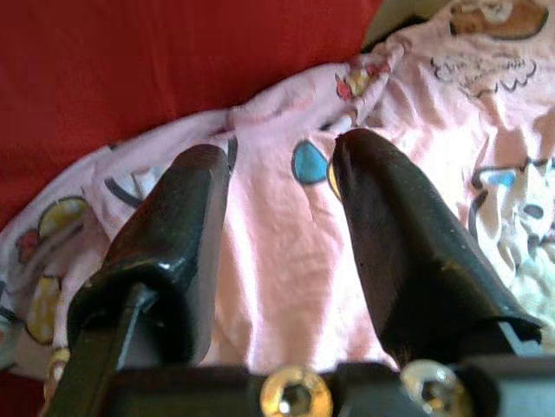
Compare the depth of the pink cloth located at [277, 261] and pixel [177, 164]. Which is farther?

The pink cloth located at [277, 261], it's more distant.

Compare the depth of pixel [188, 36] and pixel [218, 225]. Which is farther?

Pixel [188, 36], it's more distant.

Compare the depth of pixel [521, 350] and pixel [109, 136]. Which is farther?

Pixel [109, 136], it's more distant.

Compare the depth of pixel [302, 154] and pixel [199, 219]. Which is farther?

Pixel [302, 154], it's more distant.

